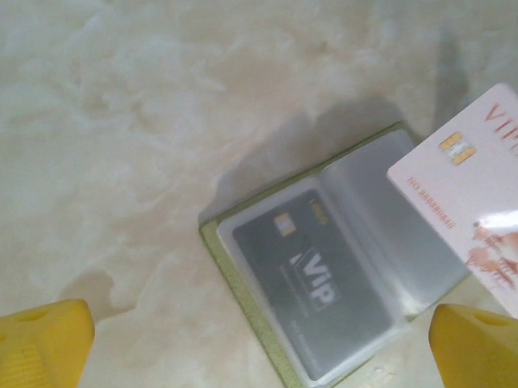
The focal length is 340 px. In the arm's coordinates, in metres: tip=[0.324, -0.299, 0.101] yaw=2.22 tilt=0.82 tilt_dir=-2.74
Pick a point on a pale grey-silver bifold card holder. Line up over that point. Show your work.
Pale grey-silver bifold card holder: at (333, 271)
Going straight down, the gripper lands at: (217, 317)
Error right in the picture ≈ 0.059 m
Error up in the picture ≈ 0.023 m
Picture right, in the arm's axes = (cos(yaw), sin(yaw)) = (cos(2.22), sin(2.22)) = (-0.605, 0.797)
Picture up, in the arm's axes = (-sin(yaw), cos(yaw)) = (-0.797, -0.605)
Move = error right * picture right + error up * picture up = 0.059 * (-0.605, 0.797) + 0.023 * (-0.797, -0.605) = (-0.054, 0.033) m
Target = tip + move = (0.324, -0.299) + (-0.054, 0.033) = (0.270, -0.266) m
Length of the move = sqrt((-0.054)^2 + 0.033^2) = 0.063 m
Lined up before the move (within 0.02 m)? 0.063 >= 0.02, so no
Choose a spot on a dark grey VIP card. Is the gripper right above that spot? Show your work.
Dark grey VIP card: at (311, 284)
Going straight down, the gripper lands at: (217, 317)
Error right in the picture ≈ 0.046 m
Error up in the picture ≈ 0.016 m
Picture right, in the arm's axes = (cos(yaw), sin(yaw)) = (cos(2.22), sin(2.22)) = (-0.605, 0.797)
Picture up, in the arm's axes = (-sin(yaw), cos(yaw)) = (-0.797, -0.605)
Move = error right * picture right + error up * picture up = 0.046 * (-0.605, 0.797) + 0.016 * (-0.797, -0.605) = (-0.041, 0.027) m
Target = tip + move = (0.324, -0.299) + (-0.041, 0.027) = (0.283, -0.272) m
Length of the move = sqrt((-0.041)^2 + 0.027^2) = 0.049 m
Lined up (within 0.02 m)? 0.049 >= 0.02, so no
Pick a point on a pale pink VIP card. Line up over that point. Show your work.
Pale pink VIP card: at (485, 202)
Going straight down, the gripper lands at: (217, 317)
Error right in the picture ≈ 0.094 m
Error up in the picture ≈ 0.044 m
Picture right, in the arm's axes = (cos(yaw), sin(yaw)) = (cos(2.22), sin(2.22)) = (-0.605, 0.797)
Picture up, in the arm's axes = (-sin(yaw), cos(yaw)) = (-0.797, -0.605)
Move = error right * picture right + error up * picture up = 0.094 * (-0.605, 0.797) + 0.044 * (-0.797, -0.605) = (-0.092, 0.048) m
Target = tip + move = (0.324, -0.299) + (-0.092, 0.048) = (0.232, -0.251) m
Length of the move = sqrt((-0.092)^2 + 0.048^2) = 0.104 m
Lined up before the move (within 0.02 m)? 0.104 >= 0.02, so no
